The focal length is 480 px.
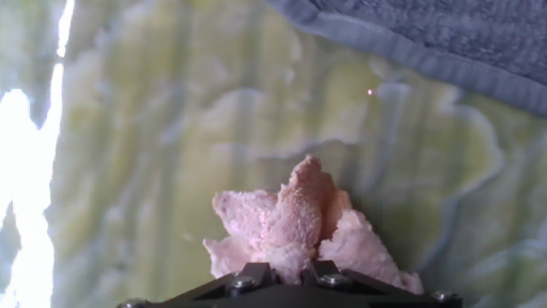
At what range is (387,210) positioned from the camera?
0.270 m

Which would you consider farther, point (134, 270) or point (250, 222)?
point (134, 270)

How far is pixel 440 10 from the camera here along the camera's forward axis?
0.245 m

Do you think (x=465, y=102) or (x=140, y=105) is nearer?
(x=465, y=102)

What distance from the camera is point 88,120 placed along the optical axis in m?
0.285

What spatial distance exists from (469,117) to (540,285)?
101 millimetres

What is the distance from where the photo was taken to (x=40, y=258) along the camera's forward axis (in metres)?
0.301

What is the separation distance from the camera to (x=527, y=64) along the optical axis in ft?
0.796

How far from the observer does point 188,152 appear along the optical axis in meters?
0.280

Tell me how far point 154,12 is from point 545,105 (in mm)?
217

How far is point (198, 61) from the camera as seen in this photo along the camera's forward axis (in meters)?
0.272

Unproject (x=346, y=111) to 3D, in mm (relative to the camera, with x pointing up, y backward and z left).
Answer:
(23, -265, -41)

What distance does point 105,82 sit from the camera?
0.280 metres

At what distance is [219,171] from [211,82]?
5.1 cm

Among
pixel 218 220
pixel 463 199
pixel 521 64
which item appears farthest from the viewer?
pixel 218 220

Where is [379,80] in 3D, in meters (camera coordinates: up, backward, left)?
(0.040, -0.260, -0.058)

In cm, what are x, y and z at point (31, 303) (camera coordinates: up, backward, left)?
(-9.0, -30.6, 14.6)

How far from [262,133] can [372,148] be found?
62 mm

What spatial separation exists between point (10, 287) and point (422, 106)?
0.878 ft

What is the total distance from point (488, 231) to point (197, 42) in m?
0.193

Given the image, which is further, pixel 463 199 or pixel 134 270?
pixel 134 270

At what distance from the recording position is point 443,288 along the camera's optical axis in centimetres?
27.2

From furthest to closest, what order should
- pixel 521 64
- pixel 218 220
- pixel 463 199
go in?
pixel 218 220
pixel 463 199
pixel 521 64
